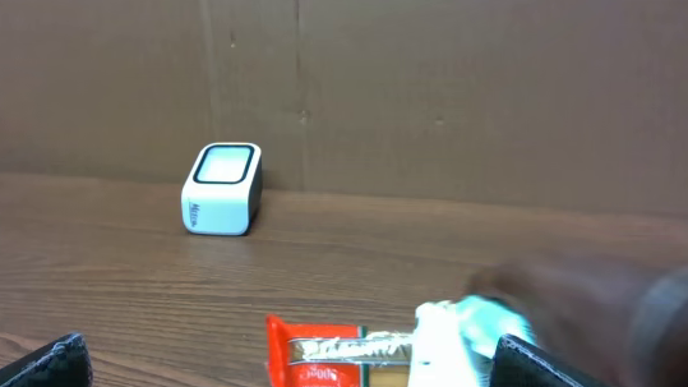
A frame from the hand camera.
Along the tool axis, the white barcode scanner sits beyond the tool tip by 412 millimetres.
To be in line with the white barcode scanner, the fingertips should slide 86 millimetres to the left.
